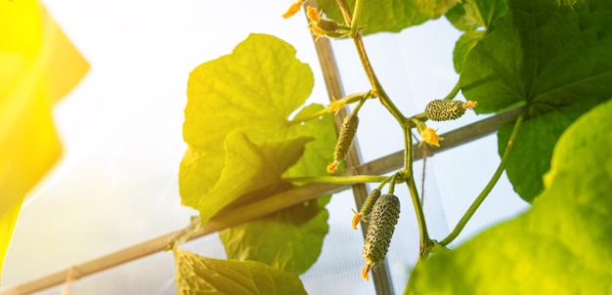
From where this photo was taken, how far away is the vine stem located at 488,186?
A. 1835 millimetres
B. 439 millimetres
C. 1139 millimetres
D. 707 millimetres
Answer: D
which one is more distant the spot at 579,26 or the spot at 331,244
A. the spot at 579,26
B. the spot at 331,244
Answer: B
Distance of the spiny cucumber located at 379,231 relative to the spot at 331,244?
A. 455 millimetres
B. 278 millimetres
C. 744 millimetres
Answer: B
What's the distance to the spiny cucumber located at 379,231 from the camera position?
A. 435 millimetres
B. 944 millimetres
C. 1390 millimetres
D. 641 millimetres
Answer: D
